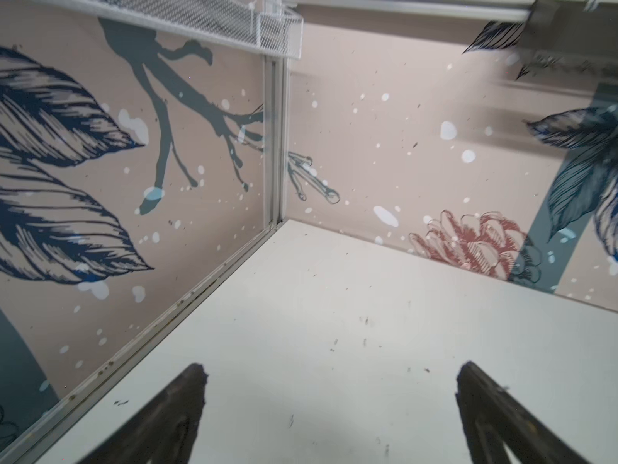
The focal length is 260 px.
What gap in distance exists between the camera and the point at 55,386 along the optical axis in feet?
1.046

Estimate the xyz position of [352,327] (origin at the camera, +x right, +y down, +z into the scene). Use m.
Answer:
(0.065, 0.129, 0.377)

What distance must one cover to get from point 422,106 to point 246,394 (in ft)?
1.687

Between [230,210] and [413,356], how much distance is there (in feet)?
1.327

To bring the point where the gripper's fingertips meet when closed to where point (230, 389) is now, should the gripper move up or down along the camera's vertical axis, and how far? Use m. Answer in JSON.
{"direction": "down", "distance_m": 0.113}

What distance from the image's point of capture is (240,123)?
0.499 m

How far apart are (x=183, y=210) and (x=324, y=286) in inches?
9.98

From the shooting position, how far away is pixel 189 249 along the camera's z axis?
46.0cm

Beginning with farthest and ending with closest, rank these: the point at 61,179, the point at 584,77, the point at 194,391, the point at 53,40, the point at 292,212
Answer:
the point at 292,212, the point at 584,77, the point at 61,179, the point at 53,40, the point at 194,391

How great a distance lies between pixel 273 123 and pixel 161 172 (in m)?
0.264

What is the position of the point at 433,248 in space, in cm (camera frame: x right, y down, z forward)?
(28.4, 3.3, 56.9)

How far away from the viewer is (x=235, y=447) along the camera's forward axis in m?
0.254

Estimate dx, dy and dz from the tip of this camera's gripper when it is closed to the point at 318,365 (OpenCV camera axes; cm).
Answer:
(0.7, 10.5, 23.1)

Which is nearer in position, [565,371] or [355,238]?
[565,371]

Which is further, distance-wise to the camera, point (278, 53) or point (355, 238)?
point (355, 238)

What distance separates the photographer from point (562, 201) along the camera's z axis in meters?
0.446

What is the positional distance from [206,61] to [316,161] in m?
0.277

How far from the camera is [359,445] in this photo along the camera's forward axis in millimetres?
258

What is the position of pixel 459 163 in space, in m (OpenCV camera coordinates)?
(0.299, -0.126, 0.488)

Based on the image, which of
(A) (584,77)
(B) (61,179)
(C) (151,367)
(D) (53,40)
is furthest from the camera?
(A) (584,77)

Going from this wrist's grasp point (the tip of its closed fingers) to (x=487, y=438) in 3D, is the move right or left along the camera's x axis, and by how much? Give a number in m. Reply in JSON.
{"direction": "right", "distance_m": 0.048}

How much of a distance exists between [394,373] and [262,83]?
530 millimetres

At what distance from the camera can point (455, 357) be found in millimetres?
344

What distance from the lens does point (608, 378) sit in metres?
0.328

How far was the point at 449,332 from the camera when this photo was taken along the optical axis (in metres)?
0.379

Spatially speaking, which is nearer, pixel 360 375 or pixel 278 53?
pixel 360 375

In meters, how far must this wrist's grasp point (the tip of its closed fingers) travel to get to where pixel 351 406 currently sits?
0.236
